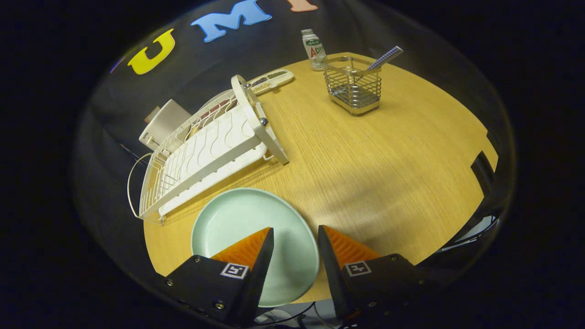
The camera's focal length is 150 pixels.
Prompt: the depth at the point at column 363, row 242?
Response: Looks like 132mm.

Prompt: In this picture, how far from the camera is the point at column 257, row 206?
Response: That's 193mm.

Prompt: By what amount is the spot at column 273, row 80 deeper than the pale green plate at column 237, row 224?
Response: Roughly 206mm.

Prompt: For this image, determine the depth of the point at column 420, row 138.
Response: Approximately 165mm.

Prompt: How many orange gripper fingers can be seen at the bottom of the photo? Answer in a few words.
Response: Two fingers

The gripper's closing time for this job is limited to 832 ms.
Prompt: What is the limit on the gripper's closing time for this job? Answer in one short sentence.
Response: The gripper's closing time is limited to 832 ms.

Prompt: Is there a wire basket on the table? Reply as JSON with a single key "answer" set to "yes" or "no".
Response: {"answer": "yes"}

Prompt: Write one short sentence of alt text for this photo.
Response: A robot gripper hovers over a round wooden table holding a dish rack, a plate, a wire basket and a small bottle.

